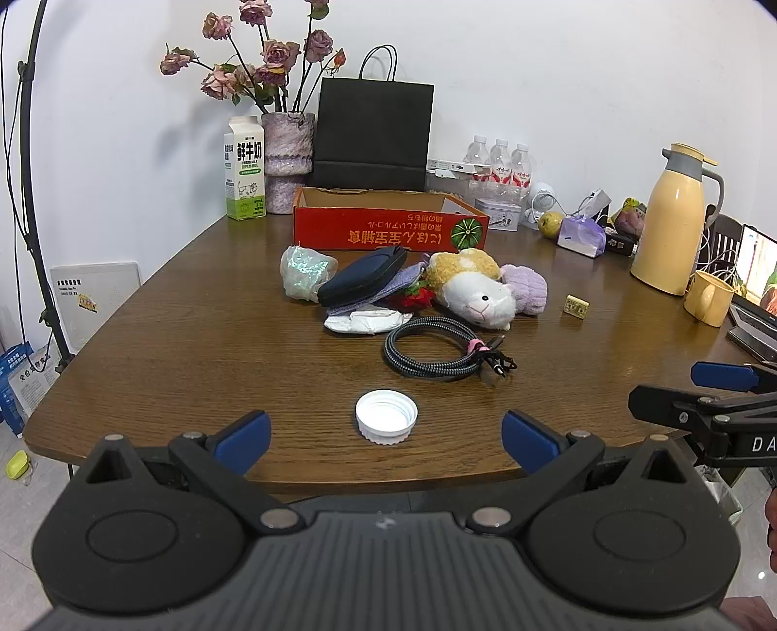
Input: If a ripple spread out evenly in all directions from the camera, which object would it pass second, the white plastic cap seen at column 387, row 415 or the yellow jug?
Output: the yellow jug
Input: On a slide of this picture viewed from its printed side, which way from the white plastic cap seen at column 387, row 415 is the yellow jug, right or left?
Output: right
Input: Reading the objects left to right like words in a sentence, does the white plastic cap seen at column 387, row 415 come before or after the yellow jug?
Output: before
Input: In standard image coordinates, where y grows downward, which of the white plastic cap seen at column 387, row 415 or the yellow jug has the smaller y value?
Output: the yellow jug
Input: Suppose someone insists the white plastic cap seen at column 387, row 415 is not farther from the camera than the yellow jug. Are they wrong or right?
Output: right
